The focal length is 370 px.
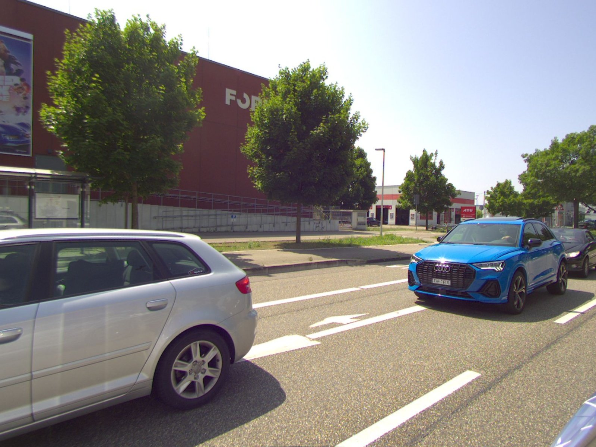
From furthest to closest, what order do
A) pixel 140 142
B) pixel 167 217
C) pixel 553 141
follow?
1. pixel 553 141
2. pixel 167 217
3. pixel 140 142

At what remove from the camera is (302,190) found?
16237 millimetres

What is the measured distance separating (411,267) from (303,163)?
9693 millimetres

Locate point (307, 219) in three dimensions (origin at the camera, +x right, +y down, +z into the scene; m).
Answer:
(0.76, -0.34, 31.39)

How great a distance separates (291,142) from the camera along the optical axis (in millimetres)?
16081

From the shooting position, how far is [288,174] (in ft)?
55.4

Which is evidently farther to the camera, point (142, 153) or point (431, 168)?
point (431, 168)

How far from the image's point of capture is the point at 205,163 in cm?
2700

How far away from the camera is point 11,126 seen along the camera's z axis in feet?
64.6

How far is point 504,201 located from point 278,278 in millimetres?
53289

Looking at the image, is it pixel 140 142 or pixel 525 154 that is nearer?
pixel 140 142

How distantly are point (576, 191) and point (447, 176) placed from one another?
11.4m

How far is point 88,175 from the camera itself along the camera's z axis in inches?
438

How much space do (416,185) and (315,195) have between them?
25833mm

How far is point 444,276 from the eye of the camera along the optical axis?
626 centimetres

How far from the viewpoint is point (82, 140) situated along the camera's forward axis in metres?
11.0

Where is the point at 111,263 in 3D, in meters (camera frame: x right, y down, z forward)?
(-1.63, 0.33, 3.25)

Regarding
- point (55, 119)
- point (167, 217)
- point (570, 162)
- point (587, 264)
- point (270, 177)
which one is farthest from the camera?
point (570, 162)

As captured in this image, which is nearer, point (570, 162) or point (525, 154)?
point (570, 162)

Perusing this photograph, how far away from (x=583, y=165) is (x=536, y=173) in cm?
425

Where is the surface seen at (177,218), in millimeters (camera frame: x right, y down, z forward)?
(-7851, -344, 24037)

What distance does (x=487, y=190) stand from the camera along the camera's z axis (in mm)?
56950

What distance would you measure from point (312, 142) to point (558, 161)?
30.5 m
